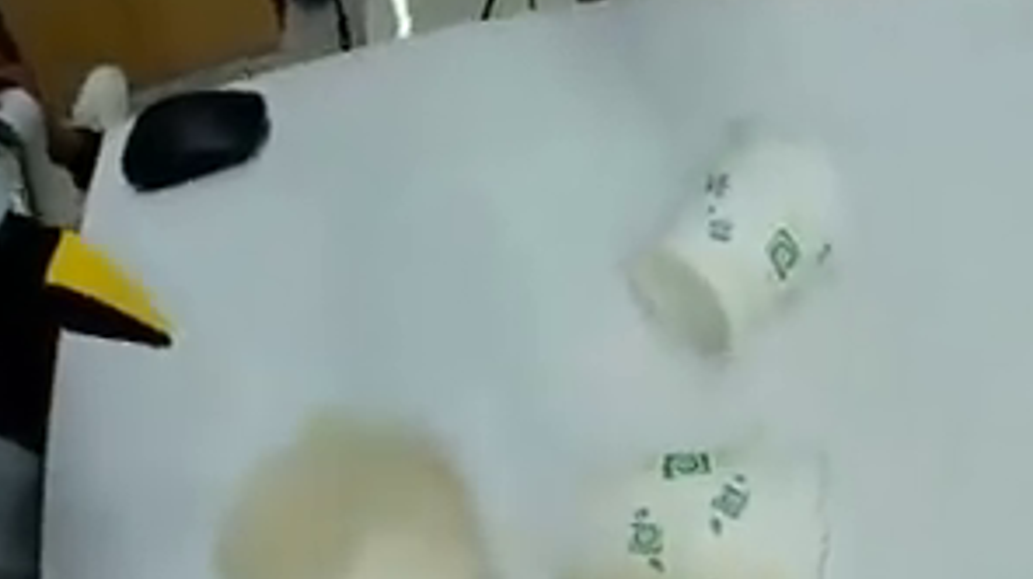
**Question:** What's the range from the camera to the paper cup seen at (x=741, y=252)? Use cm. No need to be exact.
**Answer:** ~28 cm

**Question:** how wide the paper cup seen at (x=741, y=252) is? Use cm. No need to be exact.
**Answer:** ~6 cm

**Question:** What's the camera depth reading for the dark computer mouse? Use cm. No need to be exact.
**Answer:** ~38 cm

